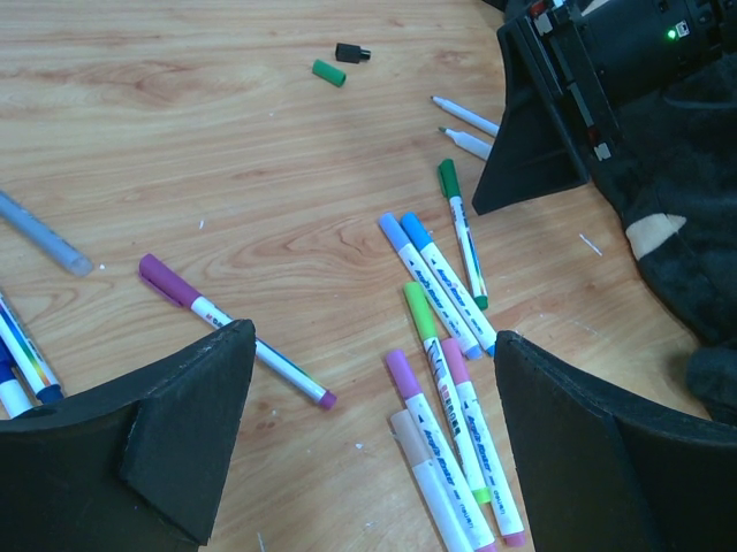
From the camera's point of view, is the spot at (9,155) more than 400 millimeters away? no
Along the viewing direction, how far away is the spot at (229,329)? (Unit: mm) ~135 millimeters
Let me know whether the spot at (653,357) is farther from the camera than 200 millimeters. yes
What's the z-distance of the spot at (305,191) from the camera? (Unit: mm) ~338 millimeters
